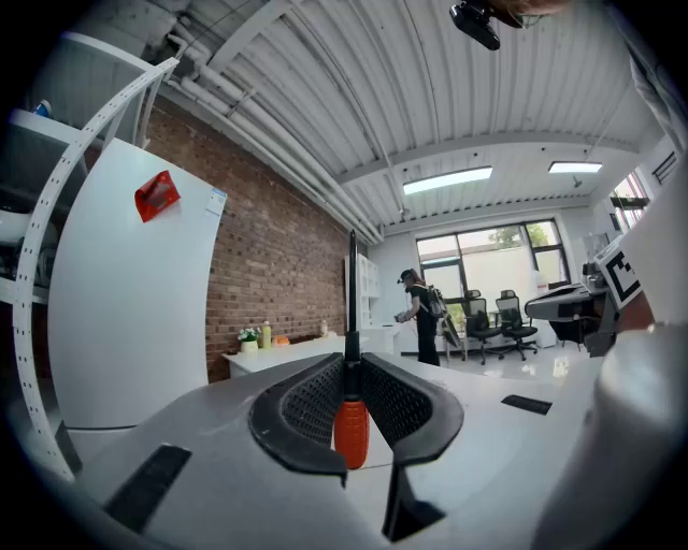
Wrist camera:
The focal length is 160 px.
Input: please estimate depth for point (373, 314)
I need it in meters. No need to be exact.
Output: 3.30 meters
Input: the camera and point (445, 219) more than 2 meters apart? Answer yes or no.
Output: Yes
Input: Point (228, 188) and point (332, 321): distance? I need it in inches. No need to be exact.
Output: 77 inches
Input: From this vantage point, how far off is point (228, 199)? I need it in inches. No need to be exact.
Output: 42 inches
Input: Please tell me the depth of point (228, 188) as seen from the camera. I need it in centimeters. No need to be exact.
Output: 107 centimeters
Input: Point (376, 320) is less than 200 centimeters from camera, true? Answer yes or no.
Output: No
